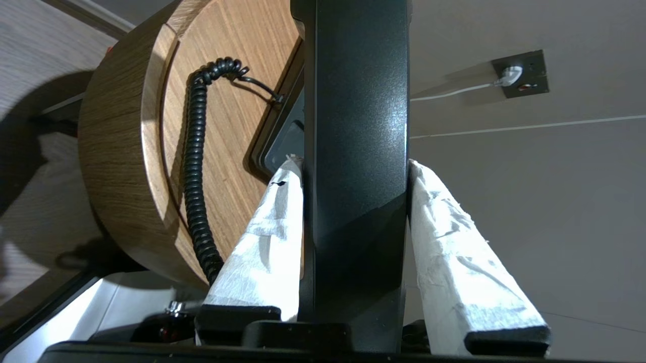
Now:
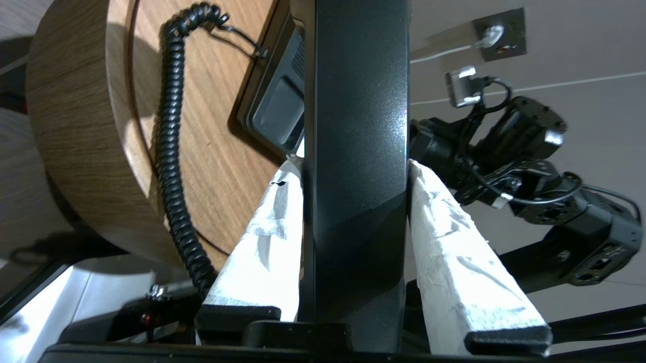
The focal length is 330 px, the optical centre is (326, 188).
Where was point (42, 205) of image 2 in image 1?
[82, 220]
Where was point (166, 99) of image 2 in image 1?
[188, 142]
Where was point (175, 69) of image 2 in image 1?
[198, 117]
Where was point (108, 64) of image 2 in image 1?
[142, 114]
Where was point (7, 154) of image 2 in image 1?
[59, 173]
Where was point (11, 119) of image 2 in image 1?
[65, 142]
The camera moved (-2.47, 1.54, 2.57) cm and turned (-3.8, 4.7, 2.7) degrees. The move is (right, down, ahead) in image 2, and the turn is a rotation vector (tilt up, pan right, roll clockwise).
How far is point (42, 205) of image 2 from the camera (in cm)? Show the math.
Match in image 1: (82, 220)
Lens distortion: small
With the camera's turn undone = (82, 220) rotated by (3.8, -4.7, -2.7) degrees = (40, 212)
Disparity in y = 212 - 205 = 7 px, too small to triangulate
Estimated depth ≈ 65.6 cm
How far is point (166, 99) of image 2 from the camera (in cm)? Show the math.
Match in image 1: (188, 142)
Lens distortion: small
With the camera's turn undone = (188, 142) rotated by (3.8, -4.7, -2.7) degrees = (151, 125)
Disparity in y = 125 - 99 = 26 px
Pixels from centre = 125 - 188 = -63 px
Depth = (focal length × move down - pixels from centre × move ahead) / disparity = (330 × 1.54 - (-63) × 2.57) / 26 = (508.2 - (-161.91)) / 26 = 670.11 / 26 = 25.8 cm
